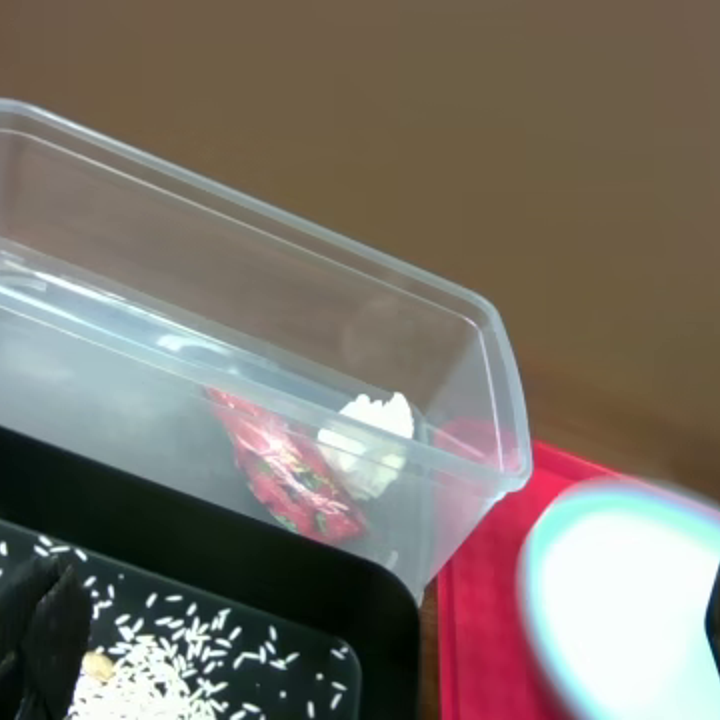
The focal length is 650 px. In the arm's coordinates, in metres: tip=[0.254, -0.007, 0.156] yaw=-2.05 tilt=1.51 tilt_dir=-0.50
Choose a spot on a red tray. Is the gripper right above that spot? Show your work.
Red tray: at (493, 687)
Going straight down, the gripper lands: below the picture
Gap right in the picture: about 0.121 m
Gap up in the picture: about 0.119 m
Picture right, in the arm's axes = (cos(yaw), sin(yaw)) = (cos(-2.05), sin(-2.05)) = (-0.461, -0.887)
Picture up, in the arm's axes = (-sin(yaw), cos(yaw)) = (0.887, -0.461)
Move = gap right * picture right + gap up * picture up = 0.121 * (-0.461, -0.887) + 0.119 * (0.887, -0.461) = (0.050, -0.162) m
New position = tip + move = (0.254, -0.007) + (0.050, -0.162) = (0.304, -0.169) m
Length of the move = sqrt(0.050^2 + (-0.162)^2) = 0.170 m
Lined up (within 0.02 m)? 0.170 >= 0.02, so no
